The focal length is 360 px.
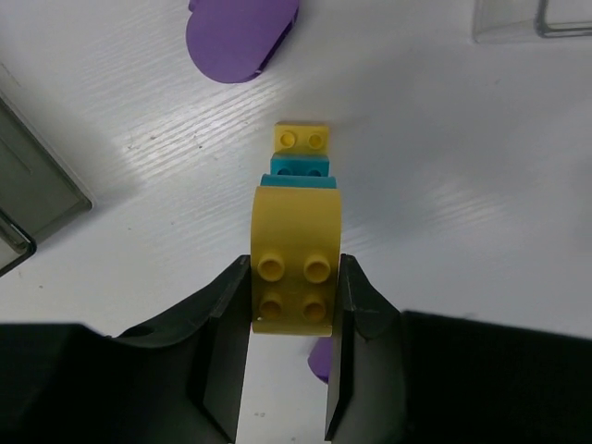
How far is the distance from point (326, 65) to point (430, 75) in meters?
0.059

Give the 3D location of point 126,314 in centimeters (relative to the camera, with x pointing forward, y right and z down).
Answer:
(26.7, -12.5, 6.6)

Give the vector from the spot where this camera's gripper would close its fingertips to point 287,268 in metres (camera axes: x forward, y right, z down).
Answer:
(-0.017, 0.003, -0.001)

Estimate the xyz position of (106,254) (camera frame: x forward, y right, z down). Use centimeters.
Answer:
(24.8, -13.0, 2.0)

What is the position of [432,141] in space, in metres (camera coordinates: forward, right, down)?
(0.219, 0.083, -0.051)

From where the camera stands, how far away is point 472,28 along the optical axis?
19.7 centimetres

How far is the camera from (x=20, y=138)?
0.718ft

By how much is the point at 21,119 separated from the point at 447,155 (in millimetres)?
259

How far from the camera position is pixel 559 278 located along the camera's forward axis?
0.254 m

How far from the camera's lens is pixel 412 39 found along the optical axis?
0.199m

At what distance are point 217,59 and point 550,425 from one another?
0.604ft

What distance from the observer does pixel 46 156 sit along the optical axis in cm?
22.3

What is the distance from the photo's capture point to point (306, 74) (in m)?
0.206

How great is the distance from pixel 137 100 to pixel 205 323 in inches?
6.98

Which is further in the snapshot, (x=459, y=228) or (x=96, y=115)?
(x=459, y=228)

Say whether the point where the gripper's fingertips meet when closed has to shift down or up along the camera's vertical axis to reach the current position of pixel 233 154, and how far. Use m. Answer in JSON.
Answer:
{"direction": "up", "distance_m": 0.060}

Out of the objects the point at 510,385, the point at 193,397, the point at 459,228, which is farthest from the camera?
the point at 459,228

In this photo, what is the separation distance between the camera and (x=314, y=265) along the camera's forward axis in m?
0.131

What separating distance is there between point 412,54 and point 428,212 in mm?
96

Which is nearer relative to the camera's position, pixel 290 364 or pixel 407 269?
pixel 407 269

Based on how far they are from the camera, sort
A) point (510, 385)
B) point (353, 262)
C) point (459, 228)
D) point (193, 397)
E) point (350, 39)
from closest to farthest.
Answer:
1. point (510, 385)
2. point (193, 397)
3. point (353, 262)
4. point (350, 39)
5. point (459, 228)

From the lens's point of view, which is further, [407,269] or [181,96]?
[407,269]

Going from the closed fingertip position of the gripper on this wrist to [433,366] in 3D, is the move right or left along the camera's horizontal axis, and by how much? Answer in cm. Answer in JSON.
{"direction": "right", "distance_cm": 2.0}

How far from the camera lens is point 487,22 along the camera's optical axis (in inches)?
7.70

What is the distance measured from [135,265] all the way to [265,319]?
15.4 cm

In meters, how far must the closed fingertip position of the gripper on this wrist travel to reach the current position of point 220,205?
0.100

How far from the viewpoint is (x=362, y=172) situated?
22.7cm
